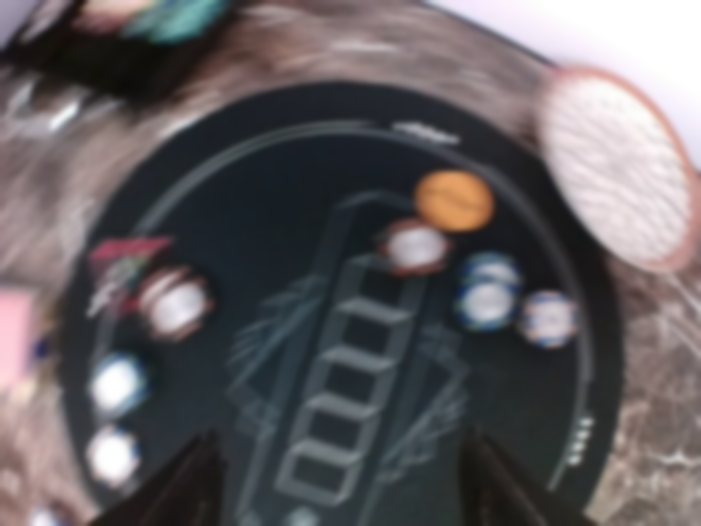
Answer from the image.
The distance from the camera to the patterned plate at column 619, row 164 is 291 millimetres.
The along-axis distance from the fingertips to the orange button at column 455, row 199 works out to 210 millimetres.
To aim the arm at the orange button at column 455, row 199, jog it 87 millimetres to the right and 12 millimetres up.
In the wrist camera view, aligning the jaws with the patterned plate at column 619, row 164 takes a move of 273 millimetres to the right and 50 millimetres up.
